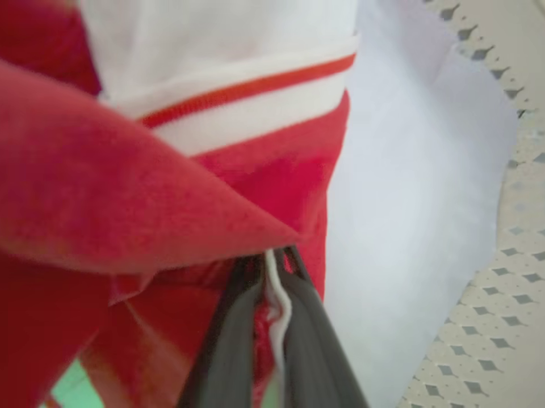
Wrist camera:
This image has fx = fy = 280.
**Depth of the spot at [413, 173] from the viewer? In inches, please.**
Maybe 6.3 inches.

**How far is the spot at [465, 196] from me, looking through this camera? In inches, please.**
I'd estimate 6.3 inches.

**Between the spot at [519, 175] and the spot at [465, 196], how far is it? In inches, please.**
approx 1.0 inches

**Need depth of the spot at [386, 58] from the camera. In inches, please.**
Approximately 6.0 inches.

**What's the depth of the spot at [452, 314] in this frame? In inches, please.**
Close to 5.7 inches.

**How far does the spot at [385, 271] lie from the point of view of this shot? In inches, please.**
5.9 inches, roughly.

